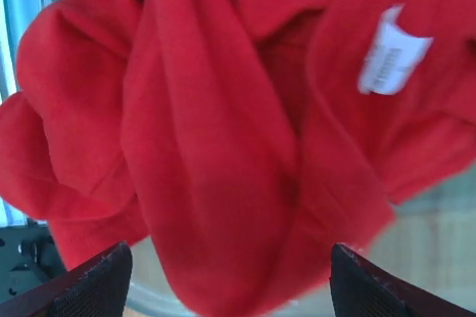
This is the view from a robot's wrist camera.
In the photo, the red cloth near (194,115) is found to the left of the gripper.
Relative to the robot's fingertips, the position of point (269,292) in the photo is lower.
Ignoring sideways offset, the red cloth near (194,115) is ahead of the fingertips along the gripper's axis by 5.1 centimeters.
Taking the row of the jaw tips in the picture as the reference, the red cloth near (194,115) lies above it.
